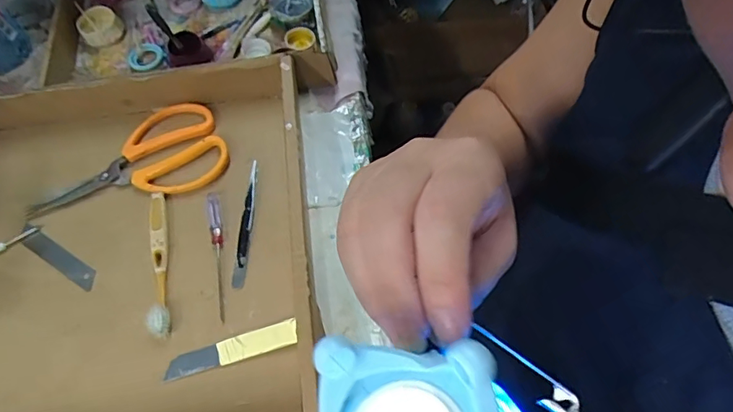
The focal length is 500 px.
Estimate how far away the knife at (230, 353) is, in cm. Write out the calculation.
Edge pixels: (165, 373), (297, 329)
Actual span across the line of sight ≈ 11.3 cm
Span in the image = √((297 - 165)² + (373 - 329)²) = 139 px
Depth = focal length · actual span / span in the image = 500 · 11.3 / 139 = 40.6 cm
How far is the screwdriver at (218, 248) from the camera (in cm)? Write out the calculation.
Edge pixels: (208, 193), (224, 321)
Actual span across the line of sight ≈ 11.4 cm
Span in the image = √((224 - 208)² + (321 - 193)²) = 129 px
Depth = focal length · actual span / span in the image = 500 · 11.4 / 129 = 44.2 cm
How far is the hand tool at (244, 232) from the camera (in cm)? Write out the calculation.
Edge pixels: (256, 160), (237, 288)
Actual span across the line of sight ≈ 11.7 cm
Span in the image = √((256 - 237)² + (288 - 160)²) = 129 px
Depth = focal length · actual span / span in the image = 500 · 11.7 / 129 = 45.3 cm
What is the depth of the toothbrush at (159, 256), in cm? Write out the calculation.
Edge pixels: (158, 192), (158, 337)
Actual span across the line of sight ≈ 12.8 cm
Span in the image = 337 - 192 = 145 px
Depth = focal length · actual span / span in the image = 500 · 12.8 / 145 = 44.1 cm
